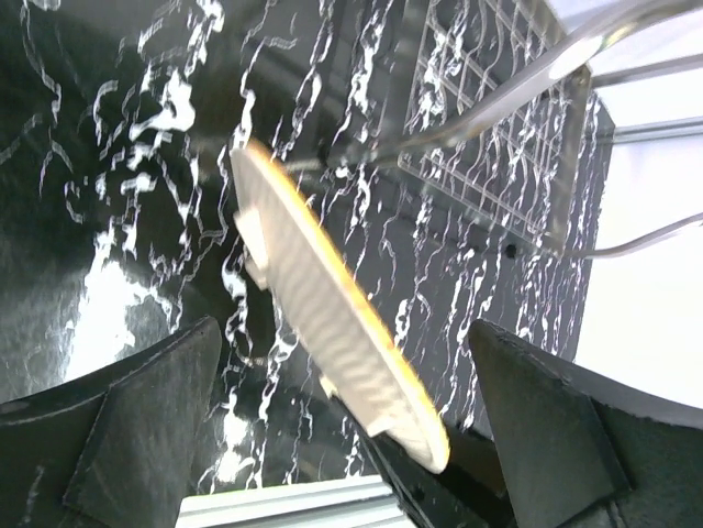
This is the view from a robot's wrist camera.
[INFO] point (667, 18) observed depth: 225 mm.
[INFO] point (140, 358)/point (620, 99) farther from lens: Point (620, 99).
[INFO] viewer distance to point (348, 35): 407 mm.
[INFO] point (26, 33) camera depth: 247 mm.
[INFO] farther item, point (137, 363) vs point (231, 381): Point (231, 381).
